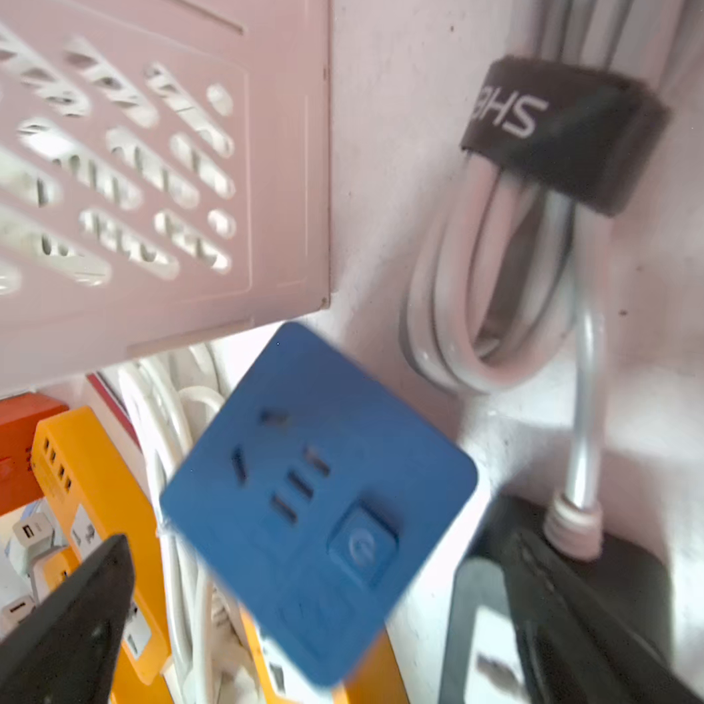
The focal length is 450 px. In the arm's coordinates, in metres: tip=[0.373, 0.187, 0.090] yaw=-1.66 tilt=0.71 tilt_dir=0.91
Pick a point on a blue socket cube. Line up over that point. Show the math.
Blue socket cube: pixel (315, 491)
Going straight down, the gripper lands at: (393, 494)
Gap right in the picture ≈ -0.019 m
Gap up in the picture ≈ -0.002 m
Picture right, in the arm's axes = (cos(yaw), sin(yaw)) = (cos(-1.66), sin(-1.66)) = (-0.089, -0.996)
Picture up, in the arm's axes = (-sin(yaw), cos(yaw)) = (0.996, -0.089)
Move = gap right · picture right + gap up · picture up = -0.019 · (-0.089, -0.996) + (-0.002) · (0.996, -0.089) = (0.000, 0.019) m
Goal = tip + move = (0.373, 0.187) + (0.000, 0.019) = (0.373, 0.206) m
Distance to move = √(0.000² + 0.019²) = 0.019 m
Lined up to begin with (within 0.02 m)? 0.019 < 0.02, so yes
